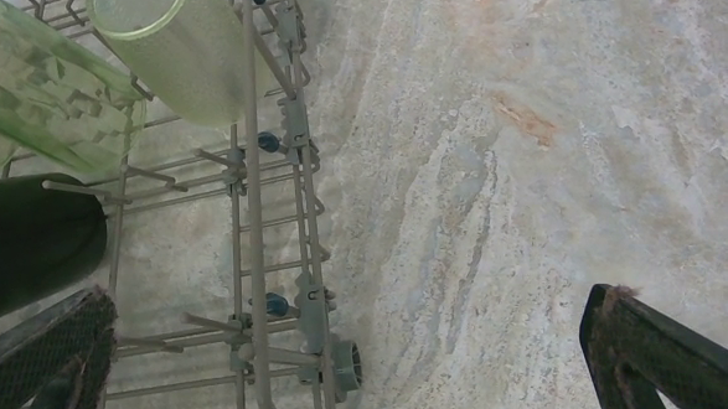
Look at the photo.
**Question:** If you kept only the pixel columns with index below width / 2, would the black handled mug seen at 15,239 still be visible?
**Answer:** Yes

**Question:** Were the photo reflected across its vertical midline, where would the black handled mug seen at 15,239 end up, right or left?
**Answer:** Right

